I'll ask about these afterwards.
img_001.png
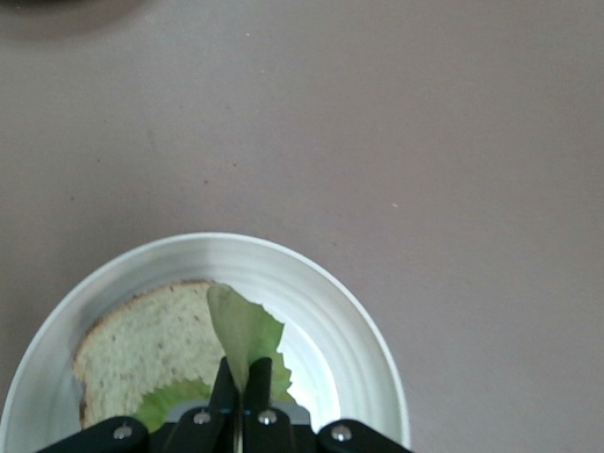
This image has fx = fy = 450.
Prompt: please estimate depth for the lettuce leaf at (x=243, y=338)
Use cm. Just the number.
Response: 15.5

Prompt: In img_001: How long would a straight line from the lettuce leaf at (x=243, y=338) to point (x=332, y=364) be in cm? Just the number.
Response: 10.5

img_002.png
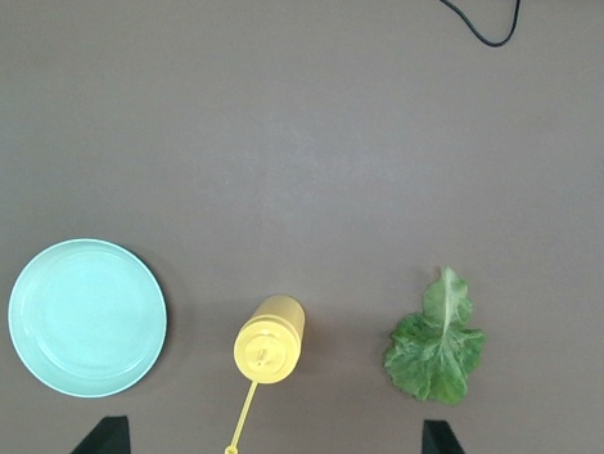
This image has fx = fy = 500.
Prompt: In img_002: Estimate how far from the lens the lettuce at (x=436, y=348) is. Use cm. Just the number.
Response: 60.4

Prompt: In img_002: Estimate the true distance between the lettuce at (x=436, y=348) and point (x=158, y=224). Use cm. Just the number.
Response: 38.2

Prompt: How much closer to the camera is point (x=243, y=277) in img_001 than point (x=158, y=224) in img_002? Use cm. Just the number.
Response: 38.4

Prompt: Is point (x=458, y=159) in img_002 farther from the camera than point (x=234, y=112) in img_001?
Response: Yes

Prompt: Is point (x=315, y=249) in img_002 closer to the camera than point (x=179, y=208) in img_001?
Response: No

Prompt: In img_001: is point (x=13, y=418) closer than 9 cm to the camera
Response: No

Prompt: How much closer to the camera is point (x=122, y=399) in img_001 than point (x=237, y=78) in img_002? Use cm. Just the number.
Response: 40.8

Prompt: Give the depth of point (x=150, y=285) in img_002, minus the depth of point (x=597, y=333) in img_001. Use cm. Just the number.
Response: 34.8

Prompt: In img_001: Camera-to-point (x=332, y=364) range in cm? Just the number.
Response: 24.6

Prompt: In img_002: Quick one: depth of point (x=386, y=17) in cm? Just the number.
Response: 62.3

